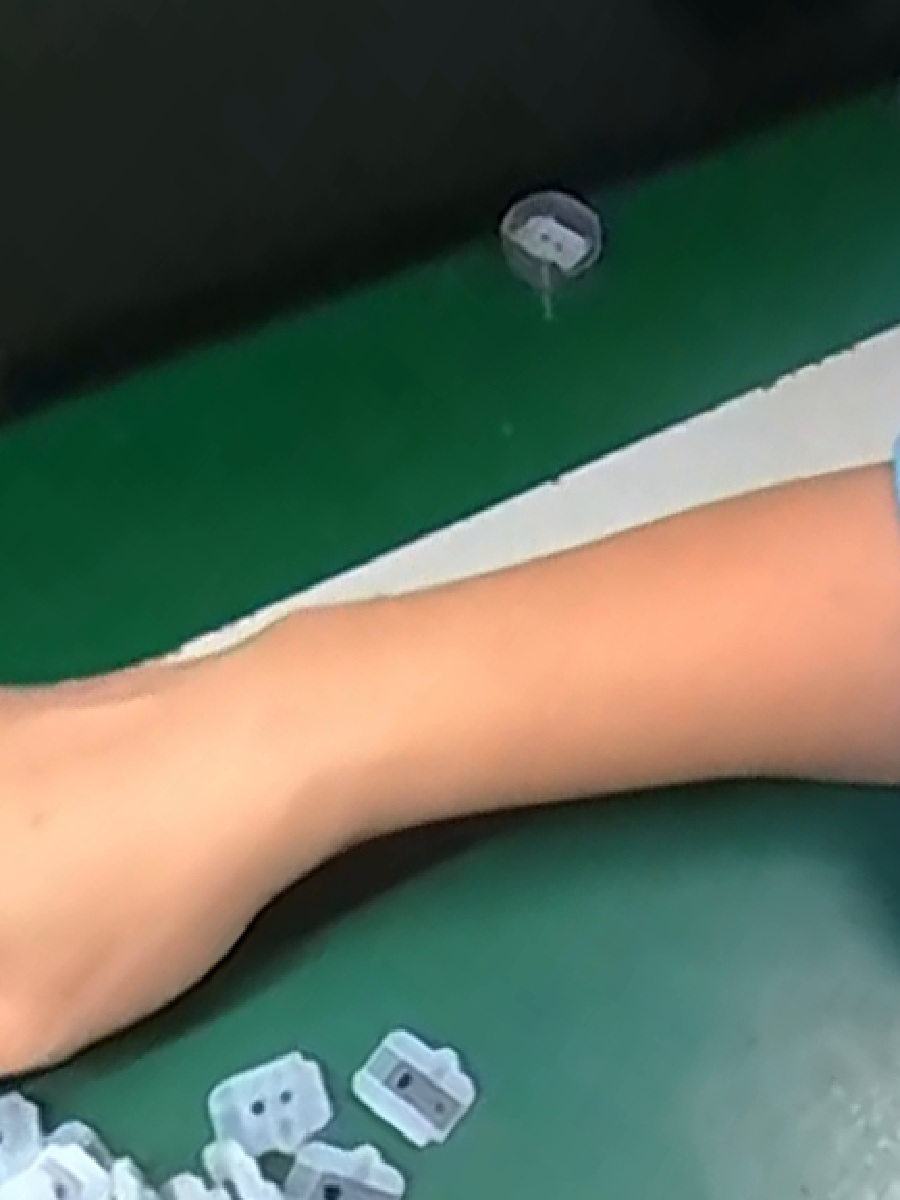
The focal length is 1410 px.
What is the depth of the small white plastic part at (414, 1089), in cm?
27.7
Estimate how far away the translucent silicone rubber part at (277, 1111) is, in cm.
27.3
